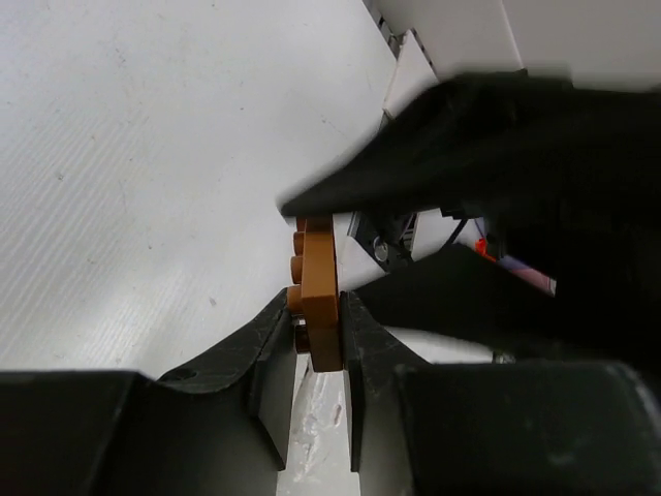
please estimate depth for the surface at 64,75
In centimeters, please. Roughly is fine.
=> About 23 centimeters
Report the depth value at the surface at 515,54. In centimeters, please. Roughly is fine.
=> About 64 centimeters
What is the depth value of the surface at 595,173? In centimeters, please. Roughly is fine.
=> About 10 centimeters
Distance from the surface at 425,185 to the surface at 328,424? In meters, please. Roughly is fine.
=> About 0.31 meters
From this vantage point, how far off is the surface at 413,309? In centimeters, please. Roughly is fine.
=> About 16 centimeters
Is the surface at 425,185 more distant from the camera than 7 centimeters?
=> Yep
